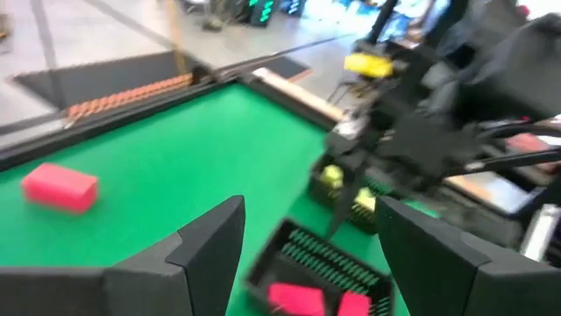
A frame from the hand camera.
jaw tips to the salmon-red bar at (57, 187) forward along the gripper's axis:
18.9 cm
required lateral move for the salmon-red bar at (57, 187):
left
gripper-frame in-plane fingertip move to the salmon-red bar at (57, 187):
left 26.4 cm and down 8.0 cm
